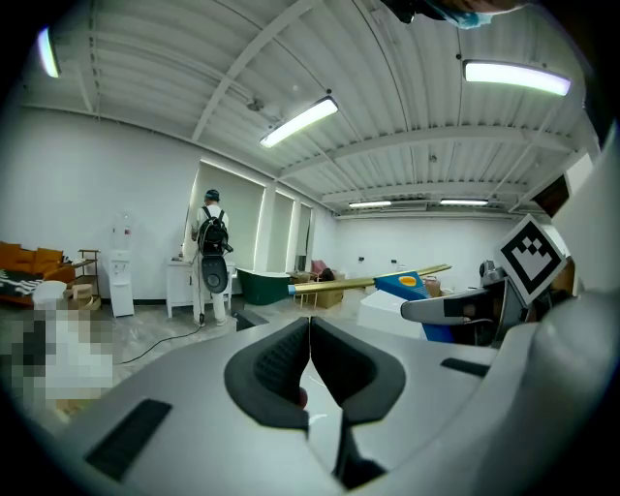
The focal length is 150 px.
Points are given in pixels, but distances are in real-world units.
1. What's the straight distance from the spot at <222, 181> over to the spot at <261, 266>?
2.18 m
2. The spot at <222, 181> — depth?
2.72 m
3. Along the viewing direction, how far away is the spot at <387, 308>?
1.67 m
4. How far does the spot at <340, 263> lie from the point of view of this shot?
5.87 m
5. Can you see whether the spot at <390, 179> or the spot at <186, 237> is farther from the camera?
the spot at <390, 179>
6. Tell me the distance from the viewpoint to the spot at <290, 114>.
1.72 m
